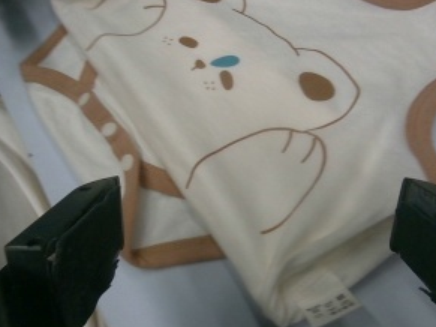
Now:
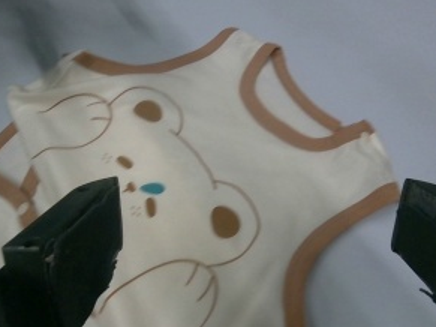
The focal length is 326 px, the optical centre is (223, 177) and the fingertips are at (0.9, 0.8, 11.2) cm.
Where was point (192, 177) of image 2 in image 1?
[269, 47]
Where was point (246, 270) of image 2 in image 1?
[355, 128]
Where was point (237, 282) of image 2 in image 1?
[345, 143]
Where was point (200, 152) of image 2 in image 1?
[271, 25]
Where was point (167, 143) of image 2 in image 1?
[232, 19]
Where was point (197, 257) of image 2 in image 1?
[289, 124]
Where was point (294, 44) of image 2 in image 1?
out of view
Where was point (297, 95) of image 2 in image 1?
out of view
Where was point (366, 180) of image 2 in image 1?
out of view
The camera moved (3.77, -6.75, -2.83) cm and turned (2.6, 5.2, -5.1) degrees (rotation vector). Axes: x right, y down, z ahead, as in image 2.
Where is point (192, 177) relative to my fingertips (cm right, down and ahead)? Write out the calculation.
Same point in image 1: (269, 47)
Lens distortion: small
Corrected for the turn = (269, 47) rotated by (-2.6, -5.2, 5.1) degrees = (249, 68)
Shift in y = 68 - 177 = -109 px
Pixels from centre = 68 - 177 = -109 px
Depth = (focal length * move down - pixels from centre * move ahead) / shift = (326 * (-6.75) - (-109) * (-2.83)) / (-109) = (-2200.5 - 308.47) / (-109) = -2508.97 / (-109) = 23.0 cm
Right of the camera = (x - centre x) * depth / focal length = (192 - 223) * 23.0 / 326 = -2.2 cm
Down from the camera = (y - centre y) * depth / focal length = (177 - 177) * 23.0 / 326 = 0.0 cm
From the fingertips = (right, down, depth) - fingertips = (-2.2, 0.0, 23.0) - (0.9, 0.8, 11.2) = (-3.1, -0.8, 11.8) cm
Would the fingertips close on that exact spot? no
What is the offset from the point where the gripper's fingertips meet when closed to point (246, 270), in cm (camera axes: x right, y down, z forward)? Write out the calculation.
Same point in image 1: (355, 128)
Lens distortion: small
Corrected for the turn = (355, 128) rotated by (-2.6, -5.2, 5.1) degrees = (324, 155)
Shift in y = 155 - 270 = -115 px
Pixels from centre = 155 - 177 = -22 px
Depth = (focal length * move down - pixels from centre * move ahead) / shift = (326 * (-6.75) - (-22) * (-2.83)) / (-115) = (-2200.5 - 62.26) / (-115) = -2262.76 / (-115) = 19.7 cm
Right of the camera = (x - centre x) * depth / focal length = (246 - 223) * 19.7 / 326 = 1.4 cm
Down from the camera = (y - centre y) * depth / focal length = (270 - 177) * 19.7 / 326 = 5.6 cm
From the fingertips = (right, down, depth) - fingertips = (1.4, 5.6, 19.7) - (0.9, 0.8, 11.2) = (0.5, 4.8, 8.5) cm
Would the fingertips close on that exact spot? no
